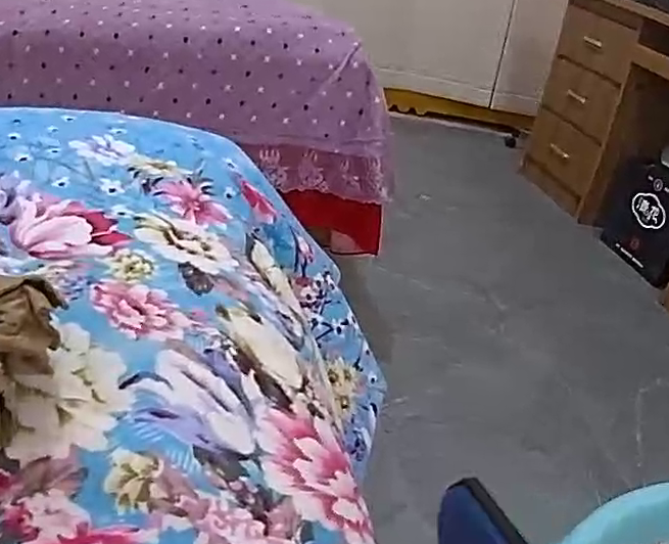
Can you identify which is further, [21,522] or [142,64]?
[142,64]

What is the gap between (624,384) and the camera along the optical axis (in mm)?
1223

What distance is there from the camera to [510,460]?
3.129 ft

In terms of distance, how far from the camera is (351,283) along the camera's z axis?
129.0 cm

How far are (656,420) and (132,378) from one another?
122.7 centimetres

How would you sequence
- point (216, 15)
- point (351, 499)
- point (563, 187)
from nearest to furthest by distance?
point (351, 499), point (216, 15), point (563, 187)

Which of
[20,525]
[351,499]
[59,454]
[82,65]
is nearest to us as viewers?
[20,525]

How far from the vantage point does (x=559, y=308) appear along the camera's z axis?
142.7cm

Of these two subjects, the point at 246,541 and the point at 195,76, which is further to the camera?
the point at 195,76

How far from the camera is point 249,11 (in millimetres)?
973

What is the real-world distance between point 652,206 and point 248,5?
52.38 inches

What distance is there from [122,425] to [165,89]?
0.80 m

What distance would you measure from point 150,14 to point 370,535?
2.872ft

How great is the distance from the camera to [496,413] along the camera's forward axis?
104.7 cm

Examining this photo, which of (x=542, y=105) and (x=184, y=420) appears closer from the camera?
(x=184, y=420)

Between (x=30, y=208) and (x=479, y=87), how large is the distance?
2.58 metres

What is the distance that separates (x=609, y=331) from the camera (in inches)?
54.83

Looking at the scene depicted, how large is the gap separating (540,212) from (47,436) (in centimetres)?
194.6

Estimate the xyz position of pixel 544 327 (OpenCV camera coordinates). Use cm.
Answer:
(46.9, 11.5, 133.4)

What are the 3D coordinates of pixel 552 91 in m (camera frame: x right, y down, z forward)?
(0.796, -0.626, 2.086)

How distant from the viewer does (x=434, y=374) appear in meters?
1.10

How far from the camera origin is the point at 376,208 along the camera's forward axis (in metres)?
1.05

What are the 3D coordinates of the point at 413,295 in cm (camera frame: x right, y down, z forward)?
(16.6, 4.6, 131.5)
